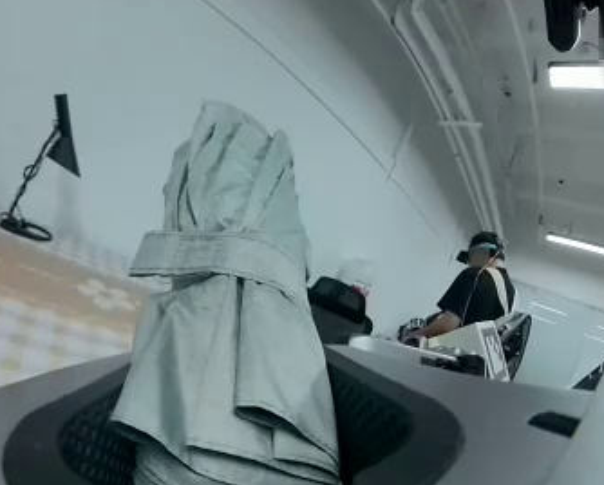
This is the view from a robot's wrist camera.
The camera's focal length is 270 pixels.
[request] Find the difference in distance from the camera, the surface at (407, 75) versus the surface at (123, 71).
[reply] 1.161 m.
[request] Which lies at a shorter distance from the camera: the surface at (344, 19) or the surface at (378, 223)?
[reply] The surface at (344, 19).
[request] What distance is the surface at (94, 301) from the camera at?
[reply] 0.589 m.
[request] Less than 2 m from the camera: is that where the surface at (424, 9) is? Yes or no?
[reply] Yes.
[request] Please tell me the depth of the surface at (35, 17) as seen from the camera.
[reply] 0.534 m.
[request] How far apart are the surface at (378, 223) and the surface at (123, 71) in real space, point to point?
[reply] 1.992 m.
